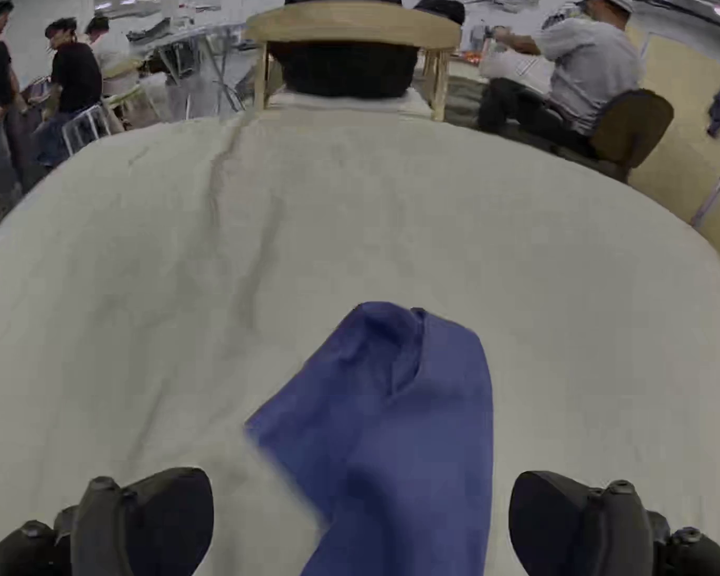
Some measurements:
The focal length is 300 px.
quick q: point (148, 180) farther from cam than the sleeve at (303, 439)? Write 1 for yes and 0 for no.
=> 1
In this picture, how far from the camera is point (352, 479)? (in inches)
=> 4.7 inches
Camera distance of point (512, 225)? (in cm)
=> 28.5 centimetres
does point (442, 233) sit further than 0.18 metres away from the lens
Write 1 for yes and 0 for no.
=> 1
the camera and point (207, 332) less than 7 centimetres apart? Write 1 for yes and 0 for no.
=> 0
